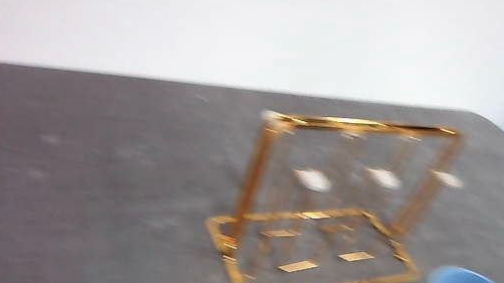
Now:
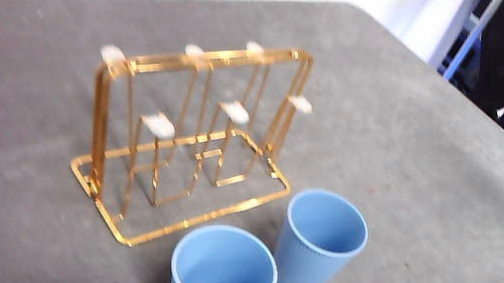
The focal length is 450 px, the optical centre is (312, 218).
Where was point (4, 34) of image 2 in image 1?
[169, 110]
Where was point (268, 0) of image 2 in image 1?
[396, 104]
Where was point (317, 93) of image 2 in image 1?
[443, 187]
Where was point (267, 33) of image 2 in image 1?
hidden
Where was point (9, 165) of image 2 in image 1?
[156, 216]
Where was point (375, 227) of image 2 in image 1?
out of view
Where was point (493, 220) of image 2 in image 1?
out of view
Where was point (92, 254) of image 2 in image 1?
out of view
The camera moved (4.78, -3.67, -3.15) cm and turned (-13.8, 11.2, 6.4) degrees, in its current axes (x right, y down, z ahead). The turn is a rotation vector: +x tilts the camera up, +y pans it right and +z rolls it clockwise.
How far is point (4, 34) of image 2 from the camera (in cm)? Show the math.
In image 1: (169, 110)
Lens distortion: small
Corrected for the turn = (169, 110) rotated by (13.8, -11.2, -6.4) degrees = (24, -5)
Shift in y = -5 - 34 = -39 px
Pixels from centre = -5 - 218 = -223 px
Depth = (focal length * move down - pixels from centre * move ahead) / shift = (450 * (-3.67) - (-223) * (-3.15)) / (-39) = (-1651.5 - 702.45) / (-39) = -2353.95 / (-39) = 60.4 cm
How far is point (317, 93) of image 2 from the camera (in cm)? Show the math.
In image 1: (443, 187)
Lens distortion: small
Corrected for the turn = (443, 187) rotated by (13.8, -11.2, -6.4) degrees = (345, 67)
Shift in x = 345 - 317 = 28 px
Pixels from centre = 345 - 312 = 33 px
Depth = (focal length * move right - pixels from centre * move ahead) / shift = (450 * 4.78 - 33 * (-3.15)) / 28 = (2151 - (-103.95)) / 28 = 2254.95 / 28 = 80.5 cm
